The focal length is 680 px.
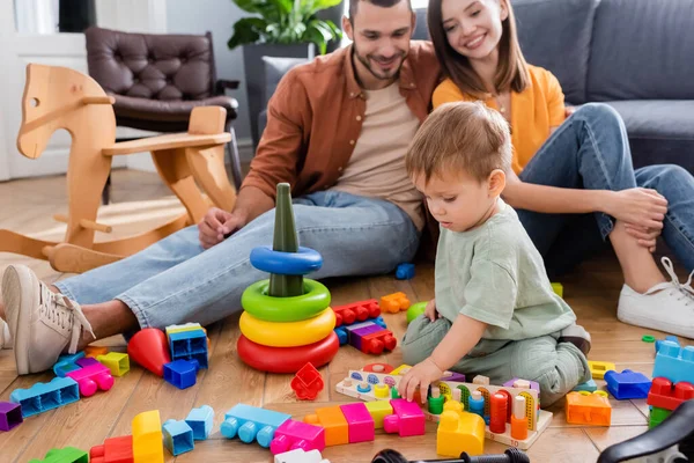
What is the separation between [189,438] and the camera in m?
1.03

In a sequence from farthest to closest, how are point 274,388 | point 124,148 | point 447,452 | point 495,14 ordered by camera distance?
1. point 124,148
2. point 495,14
3. point 274,388
4. point 447,452

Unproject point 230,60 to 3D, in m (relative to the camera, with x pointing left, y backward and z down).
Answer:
(0.72, -4.19, -1.05)

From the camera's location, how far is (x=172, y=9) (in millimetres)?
3988

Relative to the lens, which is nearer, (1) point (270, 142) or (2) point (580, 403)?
(2) point (580, 403)

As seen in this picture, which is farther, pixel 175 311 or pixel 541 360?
pixel 175 311

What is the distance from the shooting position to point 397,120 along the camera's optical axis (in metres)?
1.82

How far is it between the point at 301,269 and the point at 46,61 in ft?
10.4

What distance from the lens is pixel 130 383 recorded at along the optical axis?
1.27m

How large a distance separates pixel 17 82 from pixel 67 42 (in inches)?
14.4

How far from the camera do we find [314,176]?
187 cm

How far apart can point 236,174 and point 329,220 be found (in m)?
1.68

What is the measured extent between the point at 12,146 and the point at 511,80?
309cm

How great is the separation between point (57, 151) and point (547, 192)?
10.7 ft

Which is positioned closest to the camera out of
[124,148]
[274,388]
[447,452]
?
[447,452]

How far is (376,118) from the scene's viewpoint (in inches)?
71.8

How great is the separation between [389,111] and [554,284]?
24.5 inches

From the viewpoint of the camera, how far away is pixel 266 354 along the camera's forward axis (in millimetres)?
1297

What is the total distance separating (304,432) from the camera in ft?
3.35

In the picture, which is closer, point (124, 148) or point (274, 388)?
point (274, 388)

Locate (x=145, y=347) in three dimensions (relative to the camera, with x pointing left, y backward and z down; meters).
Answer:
(0.39, -1.32, 0.23)

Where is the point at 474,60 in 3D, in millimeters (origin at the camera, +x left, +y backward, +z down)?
(-322, -1708, -430)

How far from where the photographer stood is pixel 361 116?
1793 millimetres
